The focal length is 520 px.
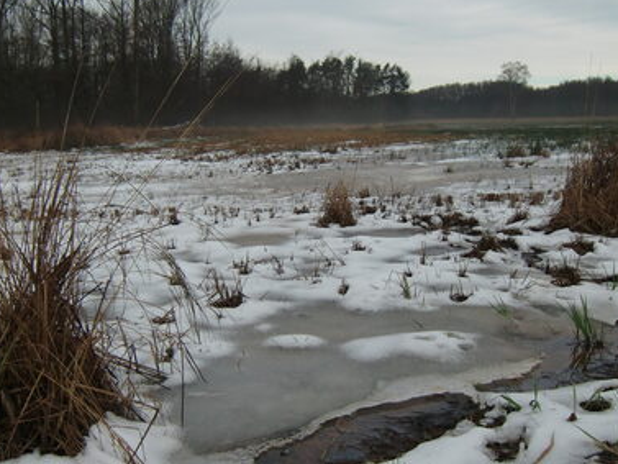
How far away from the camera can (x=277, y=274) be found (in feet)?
12.6

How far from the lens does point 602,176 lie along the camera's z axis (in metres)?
5.03

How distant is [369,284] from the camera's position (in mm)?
3521

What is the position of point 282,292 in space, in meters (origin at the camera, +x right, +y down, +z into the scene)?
(-0.17, 0.41, 3.46)

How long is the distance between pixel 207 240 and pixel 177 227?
2.84 ft

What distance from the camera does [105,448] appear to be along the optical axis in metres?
1.72

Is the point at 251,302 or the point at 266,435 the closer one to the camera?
the point at 266,435

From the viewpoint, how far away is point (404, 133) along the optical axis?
2720 cm

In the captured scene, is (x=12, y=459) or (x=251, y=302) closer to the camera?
(x=12, y=459)

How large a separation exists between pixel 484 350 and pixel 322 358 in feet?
2.69

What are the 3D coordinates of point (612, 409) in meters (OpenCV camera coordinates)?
(1.10, 0.64, 1.86)

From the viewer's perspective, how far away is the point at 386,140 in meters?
21.6

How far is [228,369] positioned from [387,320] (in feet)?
3.31

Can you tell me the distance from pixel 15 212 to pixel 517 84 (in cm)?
8493

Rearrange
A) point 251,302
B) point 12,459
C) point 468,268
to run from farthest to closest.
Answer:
point 468,268 > point 251,302 > point 12,459

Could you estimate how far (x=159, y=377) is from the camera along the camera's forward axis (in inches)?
90.1

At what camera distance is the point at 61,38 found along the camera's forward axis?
111ft

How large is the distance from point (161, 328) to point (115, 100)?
33.9 m

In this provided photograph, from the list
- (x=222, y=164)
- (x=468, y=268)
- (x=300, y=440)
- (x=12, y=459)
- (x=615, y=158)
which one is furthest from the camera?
(x=222, y=164)

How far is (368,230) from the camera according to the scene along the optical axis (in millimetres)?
5348

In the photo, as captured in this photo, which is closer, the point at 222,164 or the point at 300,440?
the point at 300,440

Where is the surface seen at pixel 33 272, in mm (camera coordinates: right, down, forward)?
(-951, 142, 1797)

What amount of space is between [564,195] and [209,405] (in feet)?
14.3
